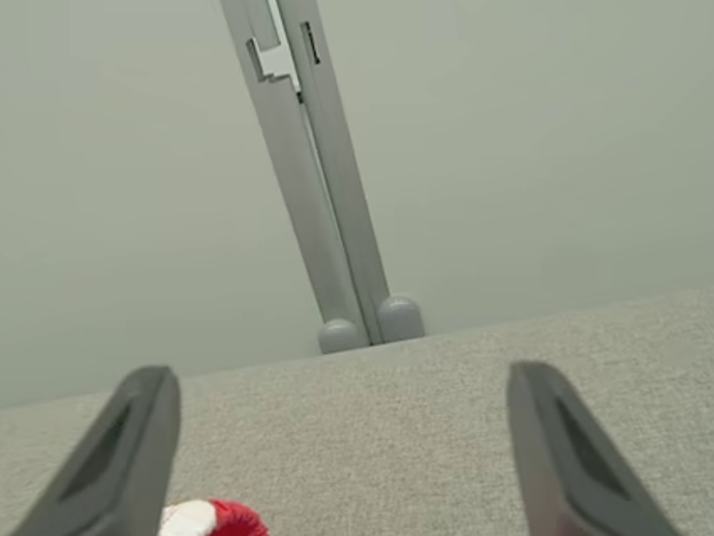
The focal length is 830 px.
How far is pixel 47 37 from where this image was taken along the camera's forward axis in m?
0.660

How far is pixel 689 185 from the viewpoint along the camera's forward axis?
69.1 cm

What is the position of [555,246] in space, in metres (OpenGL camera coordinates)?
(0.170, 0.018, -0.719)

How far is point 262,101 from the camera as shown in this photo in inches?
26.54

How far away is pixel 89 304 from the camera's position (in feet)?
2.470

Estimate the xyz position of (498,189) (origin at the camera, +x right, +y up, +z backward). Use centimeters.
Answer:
(11.8, 6.5, -70.2)

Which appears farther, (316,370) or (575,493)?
(316,370)

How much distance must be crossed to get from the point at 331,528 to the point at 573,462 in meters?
0.226

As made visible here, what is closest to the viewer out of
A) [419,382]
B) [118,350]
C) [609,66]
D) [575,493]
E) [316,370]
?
[575,493]

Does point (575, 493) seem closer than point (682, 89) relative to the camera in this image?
Yes

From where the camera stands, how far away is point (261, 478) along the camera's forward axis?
33.8 cm

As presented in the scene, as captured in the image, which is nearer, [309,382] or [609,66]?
[309,382]

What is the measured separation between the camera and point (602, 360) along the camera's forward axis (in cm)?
36.4

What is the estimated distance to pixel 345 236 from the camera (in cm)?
72.3

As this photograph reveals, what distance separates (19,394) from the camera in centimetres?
79.4

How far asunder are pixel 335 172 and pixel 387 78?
3.44 inches

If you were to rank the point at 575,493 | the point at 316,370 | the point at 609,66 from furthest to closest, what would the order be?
the point at 609,66, the point at 316,370, the point at 575,493

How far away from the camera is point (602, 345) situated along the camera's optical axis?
0.379 m

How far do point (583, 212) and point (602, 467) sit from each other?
64.3 centimetres

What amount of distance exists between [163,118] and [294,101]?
0.357 ft

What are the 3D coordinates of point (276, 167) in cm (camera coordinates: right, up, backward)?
(-6.6, 8.3, -69.4)

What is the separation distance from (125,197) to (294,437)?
0.409m

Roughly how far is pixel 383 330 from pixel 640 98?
0.932 feet
